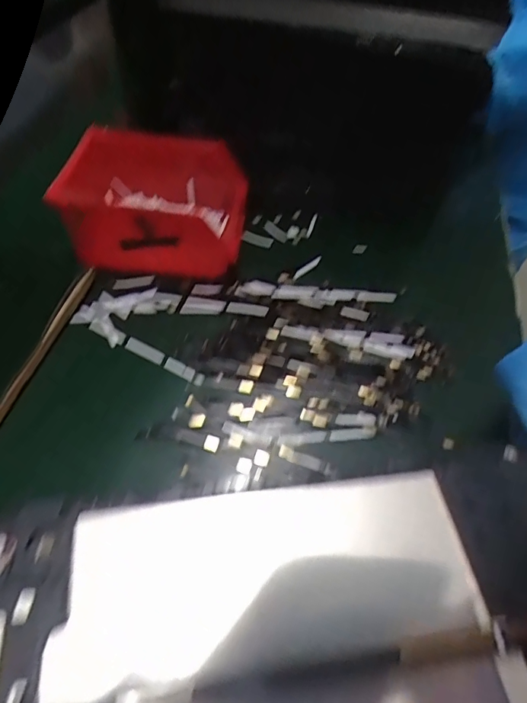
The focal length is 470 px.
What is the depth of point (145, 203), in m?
0.36
